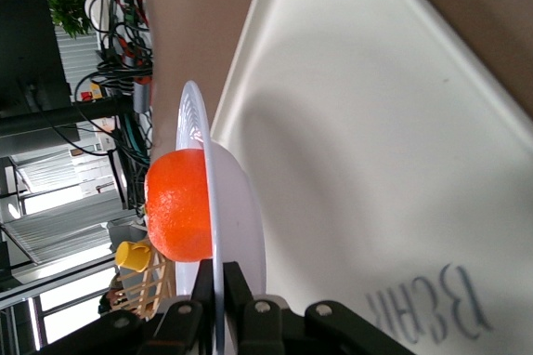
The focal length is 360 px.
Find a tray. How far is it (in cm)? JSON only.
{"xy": [348, 137], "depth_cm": 19.1}
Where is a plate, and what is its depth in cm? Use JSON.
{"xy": [227, 230], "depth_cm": 16.3}
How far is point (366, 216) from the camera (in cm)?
19.4
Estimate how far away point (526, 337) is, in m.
0.131
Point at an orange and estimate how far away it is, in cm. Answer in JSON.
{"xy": [177, 204], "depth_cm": 18.6}
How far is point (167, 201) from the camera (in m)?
0.188
